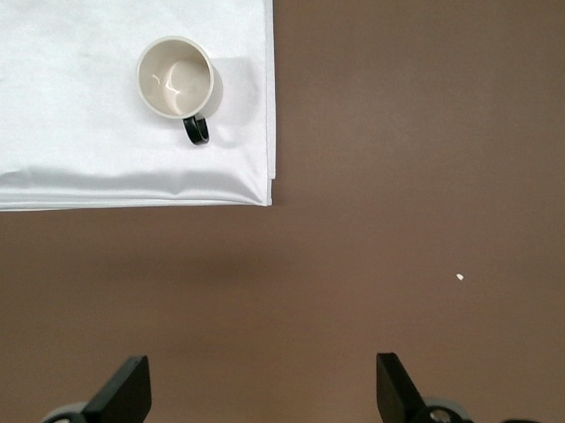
**Question:** How far away from the viewer does point [555, 140] sit?
[A] 87.3 cm
[B] 53.2 cm
**Answer:** B

**Question:** Point [505, 264] — depth?
[A] 114.7 cm
[B] 55.7 cm
**Answer:** B

**Question:** What distance separates point [27, 287] from point [505, 264]?
[A] 72.3 cm
[B] 39.7 cm
**Answer:** A

